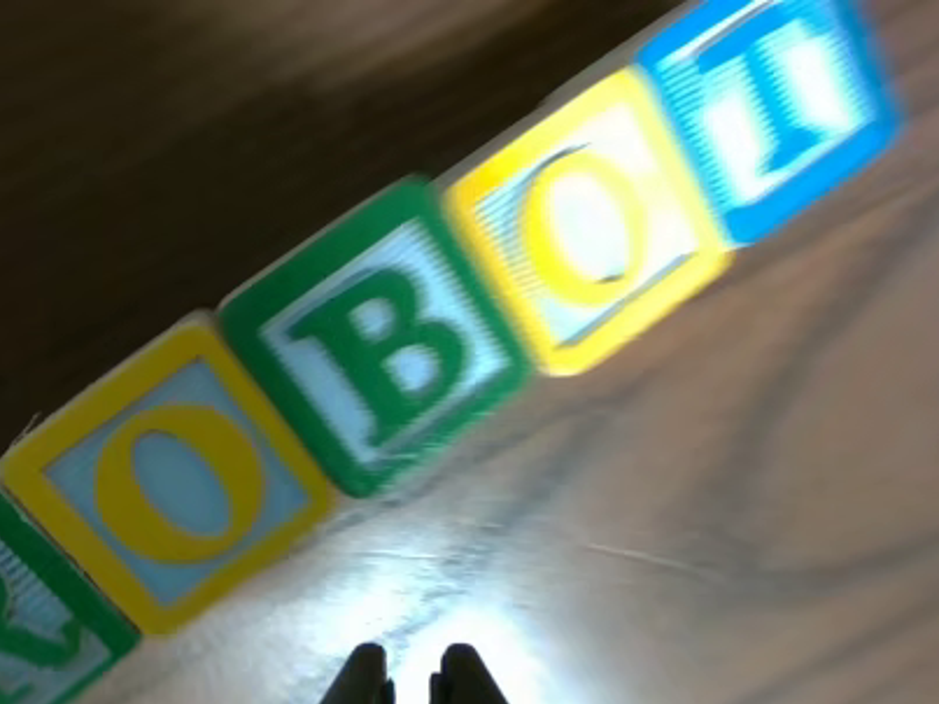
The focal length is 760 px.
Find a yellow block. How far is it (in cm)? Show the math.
Position in the image: (579, 210)
Edges: (530, 126), (655, 320)
Size in pixels = sqrt((655 - 530)**2 + (320 - 126)**2) = 231 px
Physical size ~ 3.0 cm
Depth = focal length * physical size / size in pixels = 760 * 3.0 / 231 = 9.9 cm
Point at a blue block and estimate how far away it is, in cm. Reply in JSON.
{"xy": [765, 68], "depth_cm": 9.8}
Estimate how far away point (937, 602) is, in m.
0.163
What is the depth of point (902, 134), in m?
0.139
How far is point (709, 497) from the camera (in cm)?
14.4
